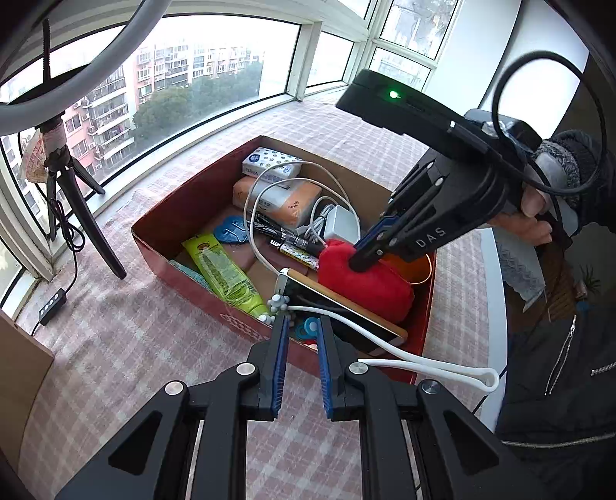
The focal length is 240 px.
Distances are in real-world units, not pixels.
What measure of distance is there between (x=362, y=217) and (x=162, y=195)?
0.34 m

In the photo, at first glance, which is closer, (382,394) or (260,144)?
(382,394)

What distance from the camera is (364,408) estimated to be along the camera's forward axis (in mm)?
63

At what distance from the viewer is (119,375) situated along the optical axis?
18.0cm

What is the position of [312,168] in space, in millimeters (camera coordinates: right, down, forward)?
(13, -138, 336)

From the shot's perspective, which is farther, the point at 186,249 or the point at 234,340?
the point at 186,249

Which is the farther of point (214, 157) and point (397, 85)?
point (214, 157)

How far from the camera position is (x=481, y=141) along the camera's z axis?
0.277ft

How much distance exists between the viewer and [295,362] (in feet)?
0.74

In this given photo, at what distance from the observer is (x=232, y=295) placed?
0.825 feet

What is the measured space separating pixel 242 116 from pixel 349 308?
1.908 feet

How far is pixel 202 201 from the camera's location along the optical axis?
28.2cm

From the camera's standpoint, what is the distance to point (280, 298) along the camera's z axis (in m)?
0.23

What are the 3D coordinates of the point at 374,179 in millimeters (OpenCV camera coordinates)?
(158, -183, 495)

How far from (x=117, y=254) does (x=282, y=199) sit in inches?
10.08

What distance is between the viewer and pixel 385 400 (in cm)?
6.1
